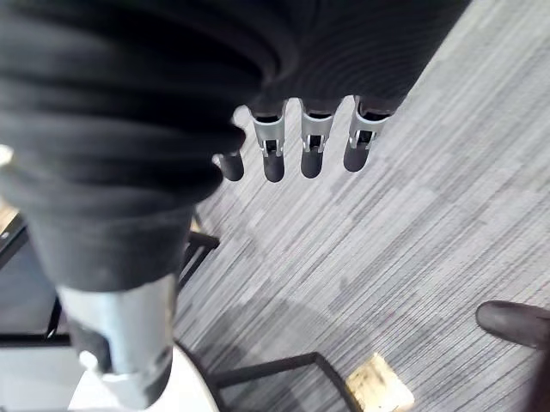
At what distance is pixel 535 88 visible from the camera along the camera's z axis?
1.883 ft

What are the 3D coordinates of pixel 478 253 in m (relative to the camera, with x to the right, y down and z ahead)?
(0.460, 0.082, 0.568)

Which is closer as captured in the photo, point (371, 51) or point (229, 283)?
point (371, 51)

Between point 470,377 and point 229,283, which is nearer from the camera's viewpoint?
point 470,377

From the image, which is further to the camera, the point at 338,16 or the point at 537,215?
the point at 537,215

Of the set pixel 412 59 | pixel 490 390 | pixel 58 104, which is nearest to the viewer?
pixel 58 104

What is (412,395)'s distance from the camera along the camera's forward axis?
0.586 metres

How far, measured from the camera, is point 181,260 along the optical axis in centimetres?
7.4

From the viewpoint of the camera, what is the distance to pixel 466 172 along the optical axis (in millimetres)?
618

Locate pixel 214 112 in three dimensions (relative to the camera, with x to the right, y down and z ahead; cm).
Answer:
(-1.3, -2.4, 6.0)

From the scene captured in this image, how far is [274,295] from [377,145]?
566 millimetres

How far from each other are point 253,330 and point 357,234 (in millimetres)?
485

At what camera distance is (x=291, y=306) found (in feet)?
2.689

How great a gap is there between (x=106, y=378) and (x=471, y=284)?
70.2 centimetres

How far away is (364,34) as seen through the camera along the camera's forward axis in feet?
0.211

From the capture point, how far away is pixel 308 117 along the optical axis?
143 mm

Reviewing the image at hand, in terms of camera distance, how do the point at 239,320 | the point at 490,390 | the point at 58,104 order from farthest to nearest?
1. the point at 239,320
2. the point at 490,390
3. the point at 58,104

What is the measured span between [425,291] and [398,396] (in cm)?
25.3

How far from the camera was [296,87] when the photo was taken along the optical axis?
0.286 feet

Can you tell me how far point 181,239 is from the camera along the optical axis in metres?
0.067

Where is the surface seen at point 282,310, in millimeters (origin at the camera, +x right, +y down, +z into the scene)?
(45, 305, 839)

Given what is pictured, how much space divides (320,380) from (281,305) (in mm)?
233

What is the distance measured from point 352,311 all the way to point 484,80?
0.673 m
